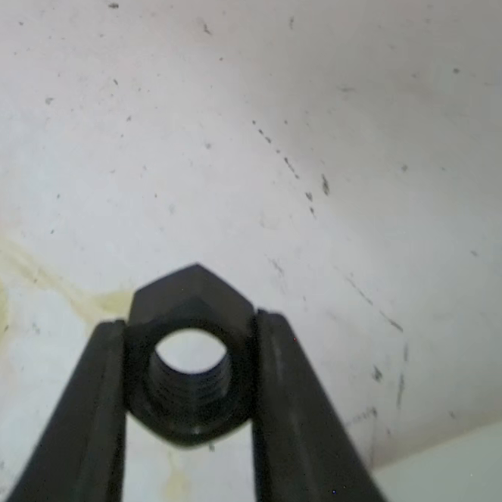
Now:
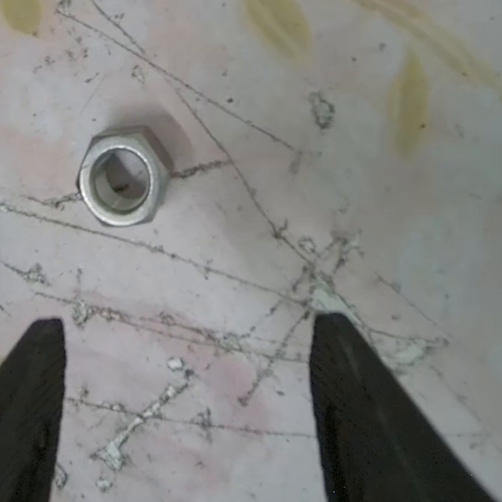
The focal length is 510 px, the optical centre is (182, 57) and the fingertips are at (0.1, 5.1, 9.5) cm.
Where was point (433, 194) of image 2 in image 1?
[21, 384]
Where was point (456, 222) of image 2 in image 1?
[41, 404]
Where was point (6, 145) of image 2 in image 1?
out of view
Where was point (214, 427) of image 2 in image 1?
out of view
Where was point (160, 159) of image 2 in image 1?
out of view
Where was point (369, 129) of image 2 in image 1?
out of view
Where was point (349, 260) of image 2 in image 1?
out of view
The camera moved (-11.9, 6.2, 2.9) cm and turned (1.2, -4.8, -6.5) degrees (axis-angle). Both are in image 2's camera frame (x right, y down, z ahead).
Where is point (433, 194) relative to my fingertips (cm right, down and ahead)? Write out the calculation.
Match in image 1: (21, 384)
Lens distortion: small
Without the rotation = (21, 384) rotated by (-1.2, 4.8, 6.5) degrees = (29, 373)
Parallax in x = 29 − 433 = -404 px
Pixels from centre = 29 − 182 = -153 px
Depth = (focal length × move right − pixels from centre × move ahead) / parallax = (510 × (-11.9) − (-153) × 2.9) / (-404) = (-6069 − (-443.7)) / (-404) = -5625.3 / (-404) = 13.9 cm
Right of the camera ≈ 6.8 cm
Down from the camera ≈ 3.5 cm
Offset = (right, down, depth) − fingertips = (6.8, 3.5, 13.9) − (0.1, 5.1, 9.5) = (6.7, -1.6, 4.4) cm
Between the fingers? no
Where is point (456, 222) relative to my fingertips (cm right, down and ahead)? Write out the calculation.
Match in image 1: (41, 404)
Lens distortion: small
Without the rotation = (41, 404) rotated by (-1.2, 4.8, 6.5) degrees = (46, 396)
Parallax in x = 46 − 456 = -410 px
Pixels from centre = 46 − 182 = -136 px
Depth = (focal length × move right − pixels from centre × move ahead) / parallax = (510 × (-11.9) − (-136) × 2.9) / (-410) = (-6069 − (-394.4)) / (-410) = -5674.6 / (-410) = 13.8 cm
Right of the camera ≈ 7.4 cm
Down from the camera ≈ 4.2 cm
Offset = (right, down, depth) − fingertips = (7.4, 4.2, 13.8) − (0.1, 5.1, 9.5) = (7.3, -0.9, 4.3) cm
Between the fingers? no
